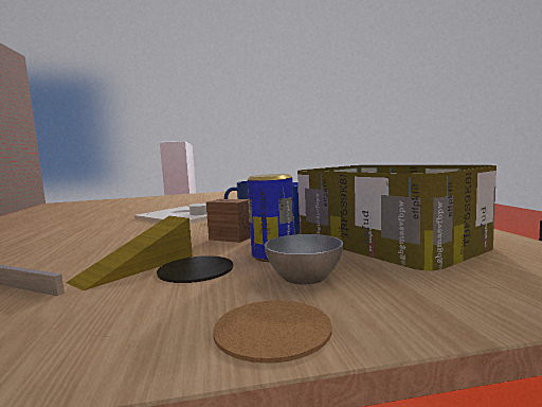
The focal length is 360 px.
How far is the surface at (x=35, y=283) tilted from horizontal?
90°.
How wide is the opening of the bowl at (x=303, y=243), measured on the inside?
9.1 cm.
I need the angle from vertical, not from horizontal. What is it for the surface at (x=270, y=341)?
90°.
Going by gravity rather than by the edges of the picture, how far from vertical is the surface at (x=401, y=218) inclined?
0°.
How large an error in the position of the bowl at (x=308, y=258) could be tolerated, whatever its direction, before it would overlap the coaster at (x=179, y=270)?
6.2 cm.
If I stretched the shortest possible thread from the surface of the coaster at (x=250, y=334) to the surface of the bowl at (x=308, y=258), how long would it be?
4.3 cm.
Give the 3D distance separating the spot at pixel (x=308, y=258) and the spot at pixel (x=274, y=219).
11.8 cm.
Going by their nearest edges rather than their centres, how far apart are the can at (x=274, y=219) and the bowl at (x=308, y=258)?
2.2 cm.
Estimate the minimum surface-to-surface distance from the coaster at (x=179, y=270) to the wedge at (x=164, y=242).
0.6 cm.
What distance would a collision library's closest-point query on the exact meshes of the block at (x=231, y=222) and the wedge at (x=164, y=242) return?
8.6 cm.
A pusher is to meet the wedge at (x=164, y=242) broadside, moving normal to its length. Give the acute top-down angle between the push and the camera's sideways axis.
40°.
